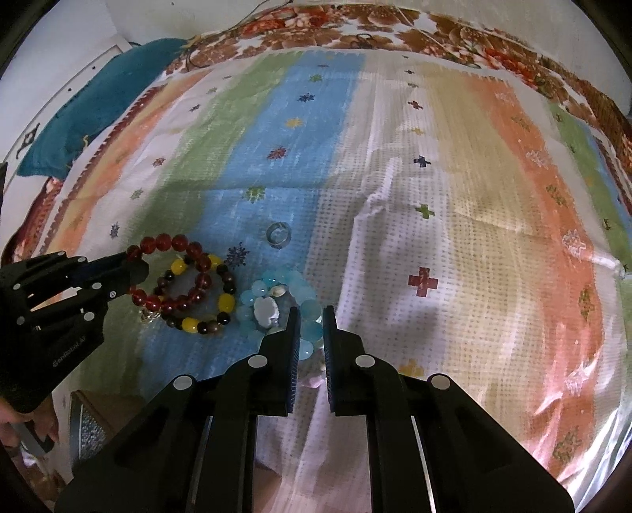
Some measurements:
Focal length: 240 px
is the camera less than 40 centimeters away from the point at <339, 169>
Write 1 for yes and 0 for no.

1

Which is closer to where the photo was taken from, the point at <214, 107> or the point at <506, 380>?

point at <506, 380>

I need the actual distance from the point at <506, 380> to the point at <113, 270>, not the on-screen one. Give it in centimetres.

27.7

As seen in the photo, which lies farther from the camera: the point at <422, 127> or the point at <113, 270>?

point at <422, 127>

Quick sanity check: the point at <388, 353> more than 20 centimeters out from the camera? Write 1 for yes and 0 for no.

0

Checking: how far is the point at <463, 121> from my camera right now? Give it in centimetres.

22.2

